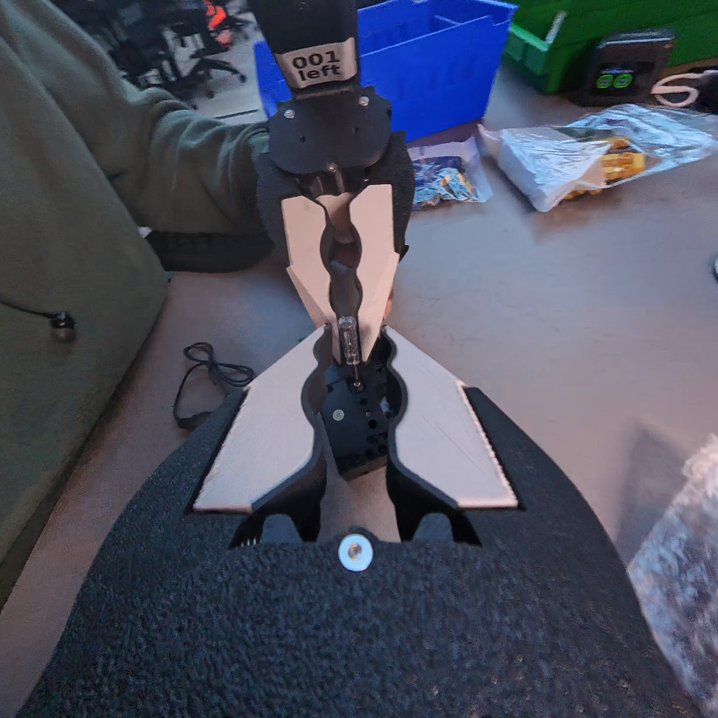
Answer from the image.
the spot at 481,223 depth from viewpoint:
30 cm
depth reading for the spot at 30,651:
17 cm
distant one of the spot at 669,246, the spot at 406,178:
The spot at 669,246
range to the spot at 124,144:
30 cm
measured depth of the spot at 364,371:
20 cm
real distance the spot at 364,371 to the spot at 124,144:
34 cm
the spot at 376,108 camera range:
17 cm
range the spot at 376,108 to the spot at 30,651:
36 cm
